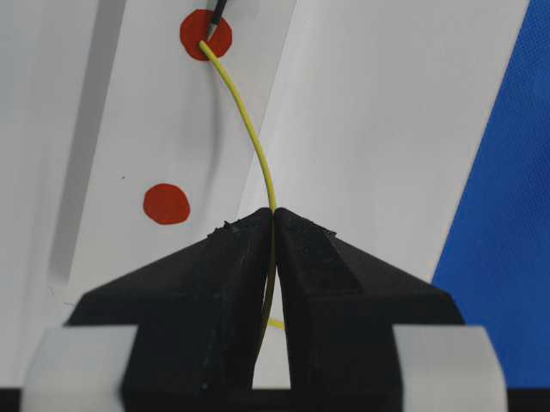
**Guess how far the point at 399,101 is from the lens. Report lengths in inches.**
8.5

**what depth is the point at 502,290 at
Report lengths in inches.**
9.6

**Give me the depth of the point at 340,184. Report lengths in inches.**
8.8

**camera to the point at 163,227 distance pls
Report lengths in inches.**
8.0

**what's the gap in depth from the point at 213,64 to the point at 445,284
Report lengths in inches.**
2.4

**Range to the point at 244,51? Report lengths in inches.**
7.3

